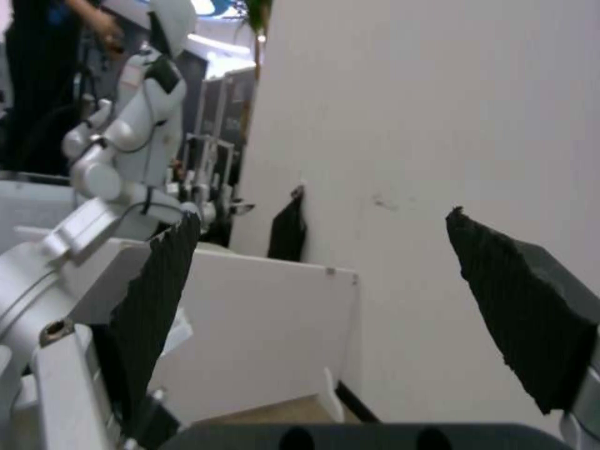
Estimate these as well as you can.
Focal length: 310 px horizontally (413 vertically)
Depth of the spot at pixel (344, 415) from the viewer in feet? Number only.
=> 3.9
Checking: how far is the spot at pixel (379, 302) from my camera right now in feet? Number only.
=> 4.0
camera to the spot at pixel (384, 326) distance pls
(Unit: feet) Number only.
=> 3.9
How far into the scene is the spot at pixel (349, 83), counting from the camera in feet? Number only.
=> 5.0
